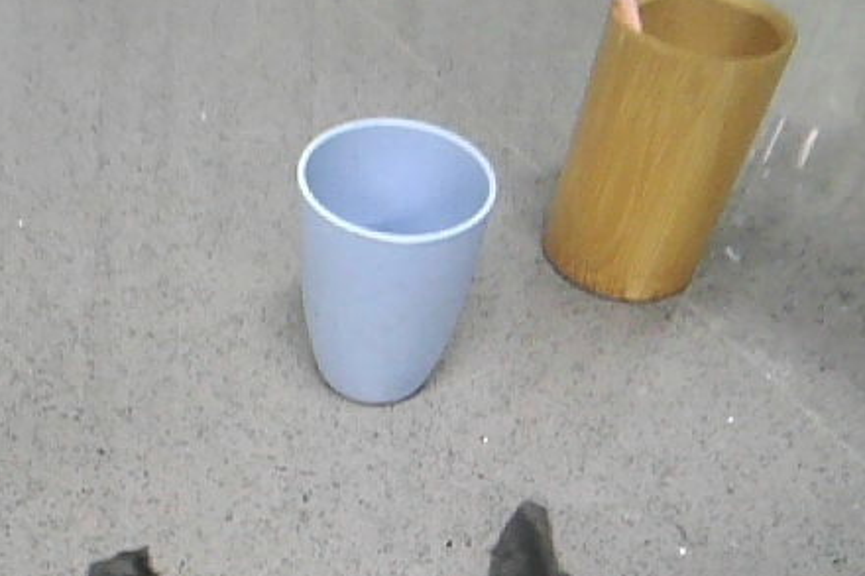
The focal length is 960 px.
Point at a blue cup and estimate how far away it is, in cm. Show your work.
Pixel: (396, 191)
Edge pixels: (394, 119), (406, 396)
Size in the image = sqrt((406 - 394)^2 + (396 - 119)^2) = 277 px
True size: about 11.9 cm
Depth = focal length * true size / size in the image = 960 * 11.9 / 277 = 41.2 cm
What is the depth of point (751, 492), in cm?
42.1
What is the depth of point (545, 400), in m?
0.45
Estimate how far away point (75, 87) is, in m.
0.60
